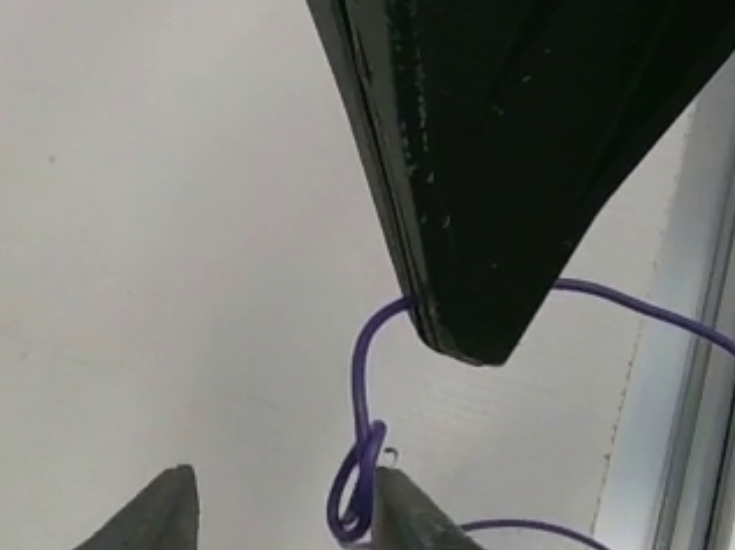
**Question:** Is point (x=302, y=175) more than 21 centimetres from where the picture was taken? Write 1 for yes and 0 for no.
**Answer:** 1

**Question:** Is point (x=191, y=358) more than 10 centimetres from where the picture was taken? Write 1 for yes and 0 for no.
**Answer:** 1

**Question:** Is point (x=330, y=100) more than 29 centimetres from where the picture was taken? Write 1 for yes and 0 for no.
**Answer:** 1

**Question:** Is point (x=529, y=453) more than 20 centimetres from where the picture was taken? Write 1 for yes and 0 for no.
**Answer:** 1

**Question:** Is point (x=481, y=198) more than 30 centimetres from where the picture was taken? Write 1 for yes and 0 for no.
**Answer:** 0

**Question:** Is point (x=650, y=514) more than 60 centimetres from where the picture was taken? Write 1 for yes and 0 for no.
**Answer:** 0

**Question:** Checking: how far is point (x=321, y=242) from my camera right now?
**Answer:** 36.5 centimetres

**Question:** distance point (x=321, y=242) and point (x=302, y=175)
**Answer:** 3.5 centimetres

